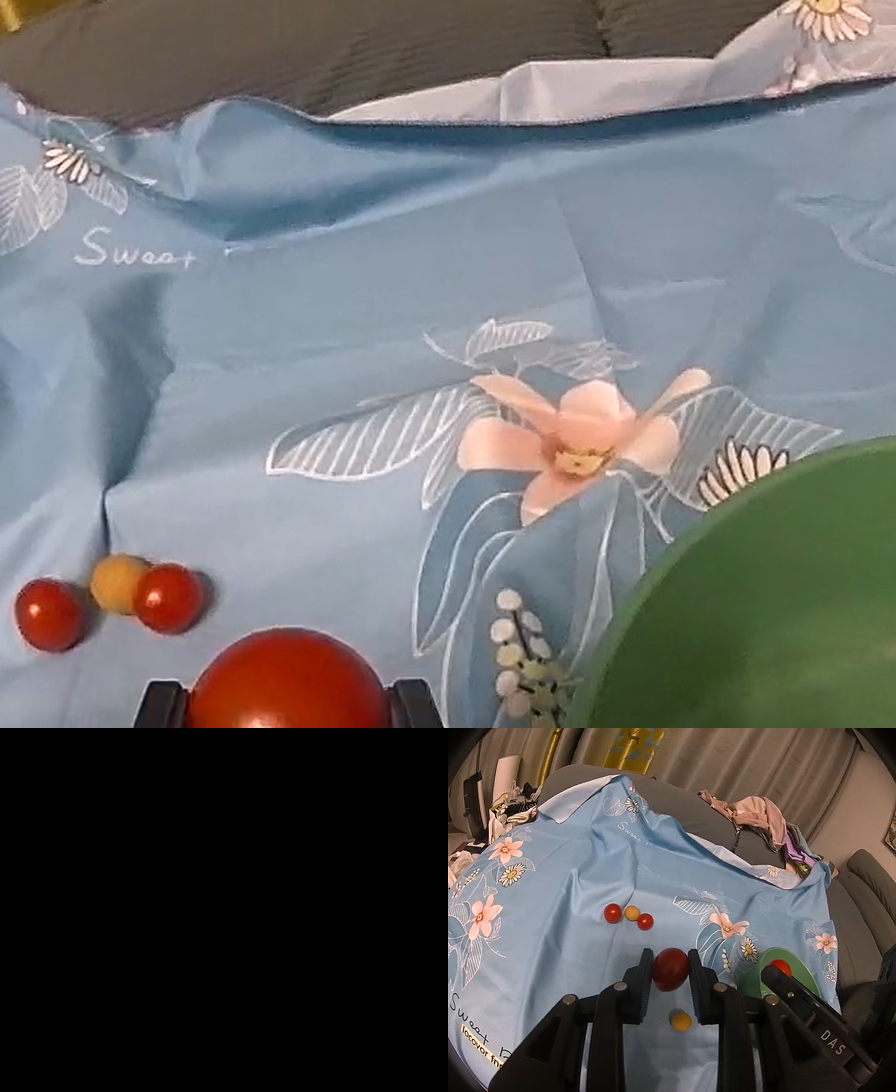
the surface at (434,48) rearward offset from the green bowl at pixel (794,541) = 13.5in
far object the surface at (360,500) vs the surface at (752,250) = the surface at (752,250)
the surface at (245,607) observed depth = 11.7in
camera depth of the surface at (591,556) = 10.1in
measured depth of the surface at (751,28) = 19.3in
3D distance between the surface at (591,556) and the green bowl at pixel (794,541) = 2.8in
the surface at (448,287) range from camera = 18.0in
